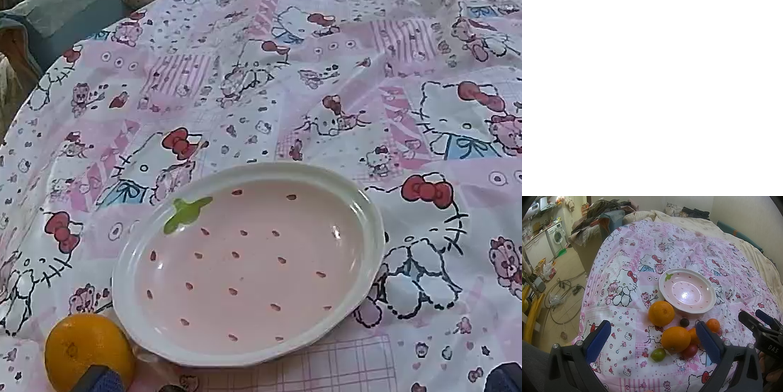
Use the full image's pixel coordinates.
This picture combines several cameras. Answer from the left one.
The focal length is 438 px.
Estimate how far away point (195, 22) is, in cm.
66.2
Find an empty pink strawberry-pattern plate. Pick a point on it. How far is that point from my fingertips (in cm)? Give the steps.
Where the fingertips would meet: pixel (309, 365), depth: about 12.9 cm
Empty pink strawberry-pattern plate: pixel (249, 269), depth: about 32.5 cm
Forward = object depth - fingertip depth = 32.5 - 12.9 = 19.6 cm
Right of the fingertips: about -4.3 cm
Down from the fingertips: about -1.8 cm
Total distance = sqrt(forward^2 + right^2 + down^2) = sqrt(19.6^2 + (-4.3)^2 + (-1.8)^2) = 20.1 cm
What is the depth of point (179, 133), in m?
0.457
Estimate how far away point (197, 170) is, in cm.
40.2
